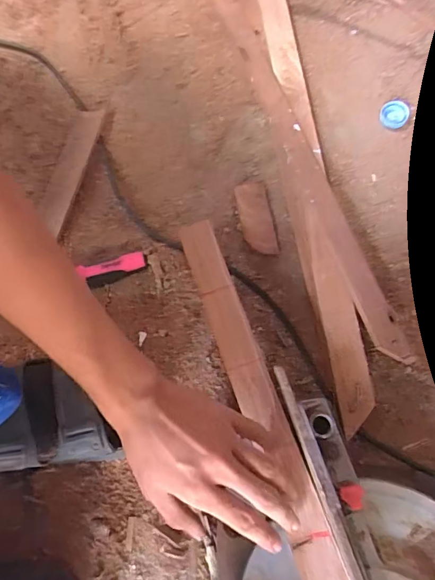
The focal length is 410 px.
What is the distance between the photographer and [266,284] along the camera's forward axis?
0.476 metres

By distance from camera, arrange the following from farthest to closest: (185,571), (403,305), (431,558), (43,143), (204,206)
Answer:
(43,143)
(204,206)
(403,305)
(185,571)
(431,558)

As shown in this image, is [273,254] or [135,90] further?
[135,90]

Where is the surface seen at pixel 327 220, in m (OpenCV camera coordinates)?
(0.119, -0.075, 0.446)

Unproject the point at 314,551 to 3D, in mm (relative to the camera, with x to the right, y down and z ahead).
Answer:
(80, 217, 343)

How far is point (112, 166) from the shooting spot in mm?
544

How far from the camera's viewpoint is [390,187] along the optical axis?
0.481m

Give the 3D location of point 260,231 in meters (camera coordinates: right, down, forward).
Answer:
(0.051, -0.069, 0.490)

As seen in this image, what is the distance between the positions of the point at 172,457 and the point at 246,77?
45.3 cm

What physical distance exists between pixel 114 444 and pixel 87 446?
0.025 m

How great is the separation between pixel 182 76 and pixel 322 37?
0.626 feet

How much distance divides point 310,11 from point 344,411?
1.689ft

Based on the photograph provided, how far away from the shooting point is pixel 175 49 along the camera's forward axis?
0.576m

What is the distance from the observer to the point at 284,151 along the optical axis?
476mm

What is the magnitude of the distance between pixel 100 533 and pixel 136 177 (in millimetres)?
405

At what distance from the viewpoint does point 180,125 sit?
0.549 m

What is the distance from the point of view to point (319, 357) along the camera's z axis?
17.75 inches

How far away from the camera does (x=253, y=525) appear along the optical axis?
0.308 metres

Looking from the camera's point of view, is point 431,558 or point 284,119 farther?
point 284,119

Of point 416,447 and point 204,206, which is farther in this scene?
point 204,206

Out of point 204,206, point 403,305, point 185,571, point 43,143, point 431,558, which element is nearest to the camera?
point 431,558

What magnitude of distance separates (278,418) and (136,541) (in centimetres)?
18.7

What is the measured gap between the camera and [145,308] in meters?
0.476
